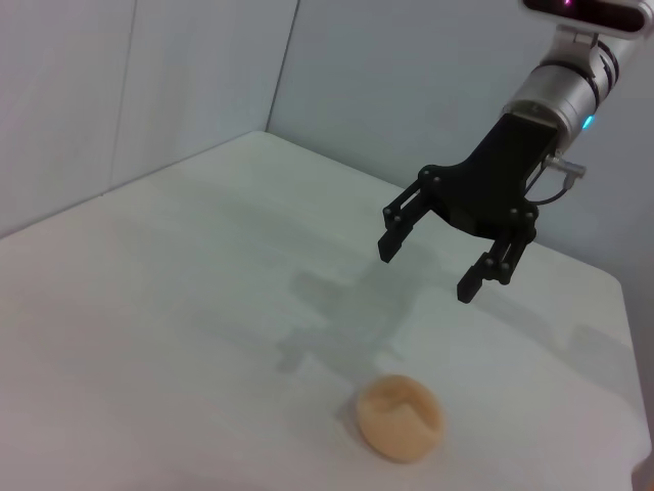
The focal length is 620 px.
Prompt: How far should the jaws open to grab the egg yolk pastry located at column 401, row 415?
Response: My estimate is 2.8 inches.

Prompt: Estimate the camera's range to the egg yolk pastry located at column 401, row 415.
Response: 18.8 inches.

